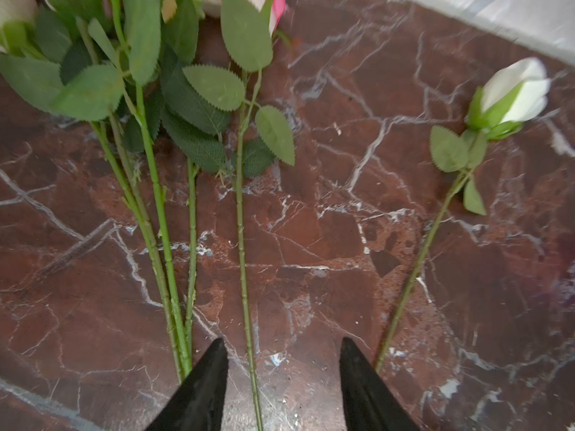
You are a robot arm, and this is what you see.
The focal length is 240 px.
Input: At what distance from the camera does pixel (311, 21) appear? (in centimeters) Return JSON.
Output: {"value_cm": 24.0}
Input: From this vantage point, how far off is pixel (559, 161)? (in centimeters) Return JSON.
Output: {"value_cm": 29.1}
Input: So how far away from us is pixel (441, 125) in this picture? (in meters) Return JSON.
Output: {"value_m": 0.261}
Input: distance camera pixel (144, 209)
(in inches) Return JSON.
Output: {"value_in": 7.3}
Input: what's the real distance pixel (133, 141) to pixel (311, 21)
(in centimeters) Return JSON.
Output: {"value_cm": 19.9}
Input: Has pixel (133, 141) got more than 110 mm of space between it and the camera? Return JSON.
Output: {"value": true}
